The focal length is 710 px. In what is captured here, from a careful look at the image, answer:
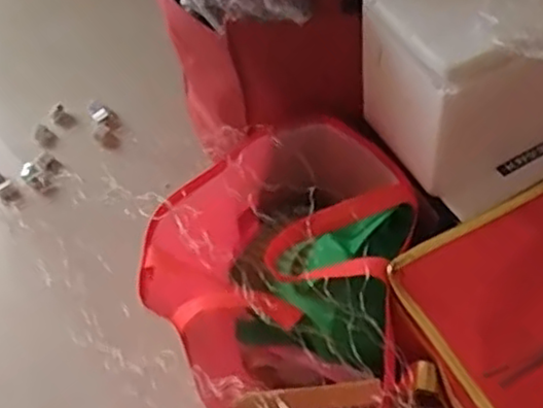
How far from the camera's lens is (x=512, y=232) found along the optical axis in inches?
25.89

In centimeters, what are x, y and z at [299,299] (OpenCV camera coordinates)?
(2.9, 9.5, 71.6)

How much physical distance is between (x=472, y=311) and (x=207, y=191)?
29.5cm

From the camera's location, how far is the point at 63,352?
3.115 ft

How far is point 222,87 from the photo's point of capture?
803mm

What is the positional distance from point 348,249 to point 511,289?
0.521ft

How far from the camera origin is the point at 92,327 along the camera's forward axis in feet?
2.756

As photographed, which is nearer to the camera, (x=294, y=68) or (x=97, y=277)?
(x=294, y=68)

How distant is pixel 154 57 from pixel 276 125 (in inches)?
40.14

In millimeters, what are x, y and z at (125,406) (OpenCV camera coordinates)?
(-183, 256, 928)

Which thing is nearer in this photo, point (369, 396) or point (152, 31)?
point (369, 396)

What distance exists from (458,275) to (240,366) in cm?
24.1

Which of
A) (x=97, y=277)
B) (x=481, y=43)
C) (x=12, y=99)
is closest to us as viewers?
(x=481, y=43)

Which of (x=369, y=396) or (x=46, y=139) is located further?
(x=46, y=139)

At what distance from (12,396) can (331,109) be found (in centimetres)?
56.9

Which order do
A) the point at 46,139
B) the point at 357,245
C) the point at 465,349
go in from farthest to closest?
the point at 46,139 → the point at 357,245 → the point at 465,349

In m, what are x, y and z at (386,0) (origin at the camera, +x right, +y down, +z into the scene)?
(0.102, -0.181, 0.616)

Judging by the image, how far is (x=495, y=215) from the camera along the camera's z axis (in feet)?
2.201

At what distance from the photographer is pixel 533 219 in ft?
2.171

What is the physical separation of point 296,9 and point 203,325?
1.075 ft

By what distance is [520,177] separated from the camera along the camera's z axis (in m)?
0.709

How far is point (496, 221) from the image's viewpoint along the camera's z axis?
667 millimetres

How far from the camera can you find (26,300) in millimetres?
975
